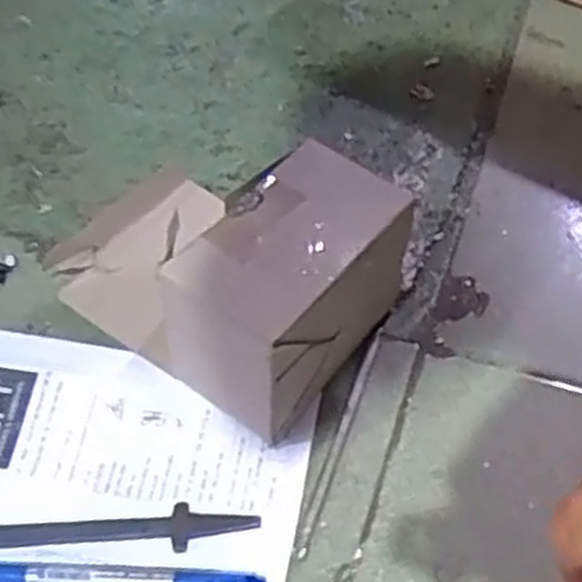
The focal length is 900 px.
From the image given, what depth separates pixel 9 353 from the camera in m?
0.458

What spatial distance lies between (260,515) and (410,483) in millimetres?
74

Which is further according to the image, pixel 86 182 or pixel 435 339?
pixel 86 182

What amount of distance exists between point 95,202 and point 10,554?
0.681 ft

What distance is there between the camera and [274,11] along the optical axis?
2.067ft

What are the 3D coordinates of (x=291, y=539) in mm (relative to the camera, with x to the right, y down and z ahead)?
(0, 114, 411)

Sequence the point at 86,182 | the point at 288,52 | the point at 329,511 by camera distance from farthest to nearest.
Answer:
the point at 288,52
the point at 86,182
the point at 329,511

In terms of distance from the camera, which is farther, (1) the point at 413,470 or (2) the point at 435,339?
(2) the point at 435,339

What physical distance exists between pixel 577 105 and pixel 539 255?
12.7 centimetres

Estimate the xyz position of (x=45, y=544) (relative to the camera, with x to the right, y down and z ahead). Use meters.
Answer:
(-0.112, 0.116, 0.410)

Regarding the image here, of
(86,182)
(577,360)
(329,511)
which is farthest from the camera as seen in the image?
(86,182)

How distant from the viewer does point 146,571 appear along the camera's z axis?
1.312 ft

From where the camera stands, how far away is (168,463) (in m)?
0.432

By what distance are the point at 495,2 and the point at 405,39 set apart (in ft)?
0.244

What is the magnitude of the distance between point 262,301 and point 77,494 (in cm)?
13.6

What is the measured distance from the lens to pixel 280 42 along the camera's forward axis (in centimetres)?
61.5

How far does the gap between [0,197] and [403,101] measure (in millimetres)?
257

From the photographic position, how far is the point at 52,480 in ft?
1.411

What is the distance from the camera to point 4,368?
0.454 metres

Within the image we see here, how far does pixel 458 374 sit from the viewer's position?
0.467m

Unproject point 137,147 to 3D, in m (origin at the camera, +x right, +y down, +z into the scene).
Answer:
(-0.093, -0.087, 0.551)

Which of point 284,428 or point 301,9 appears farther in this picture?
point 301,9

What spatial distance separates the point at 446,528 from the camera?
418 mm
